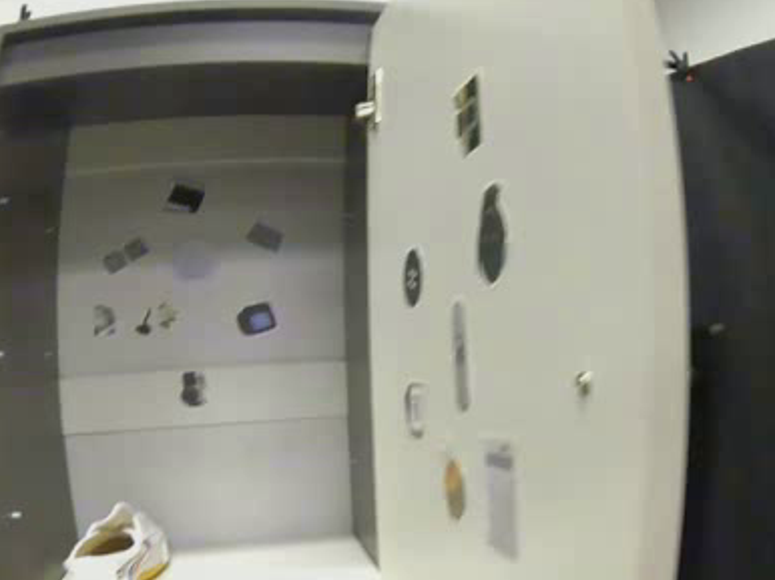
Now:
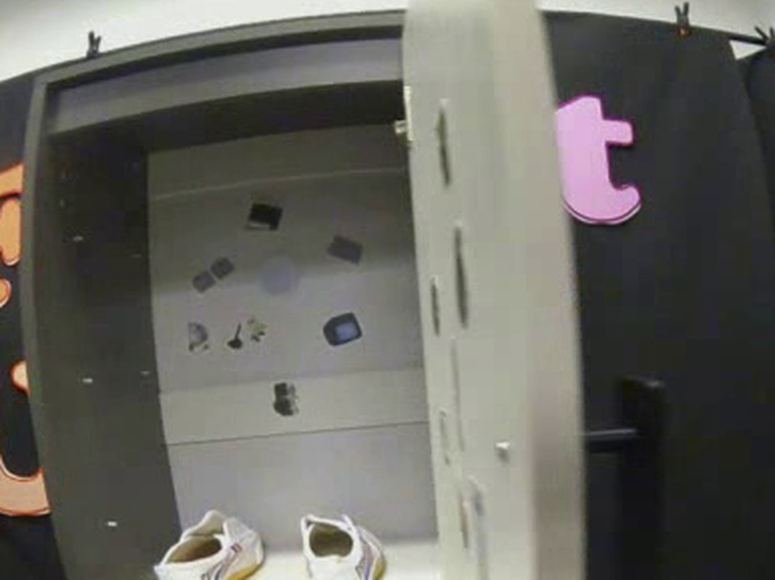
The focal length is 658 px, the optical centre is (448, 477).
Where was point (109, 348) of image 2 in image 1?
[15, 329]
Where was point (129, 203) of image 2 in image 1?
[45, 178]
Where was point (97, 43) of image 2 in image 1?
[28, 14]
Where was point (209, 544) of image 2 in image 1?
[120, 539]
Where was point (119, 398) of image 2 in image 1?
[23, 379]
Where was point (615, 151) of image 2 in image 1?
hidden
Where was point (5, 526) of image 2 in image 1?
out of view
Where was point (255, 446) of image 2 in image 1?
[158, 438]
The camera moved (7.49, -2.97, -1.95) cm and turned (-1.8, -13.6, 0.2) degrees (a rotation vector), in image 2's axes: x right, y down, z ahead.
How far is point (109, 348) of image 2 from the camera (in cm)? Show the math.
Same point in image 1: (15, 329)
Lens distortion: too large to triangulate
Depth by eye ≈ 60.5 cm
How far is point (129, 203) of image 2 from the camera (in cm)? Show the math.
Same point in image 1: (45, 178)
Lens distortion: too large to triangulate
Depth by eye ≈ 64.2 cm
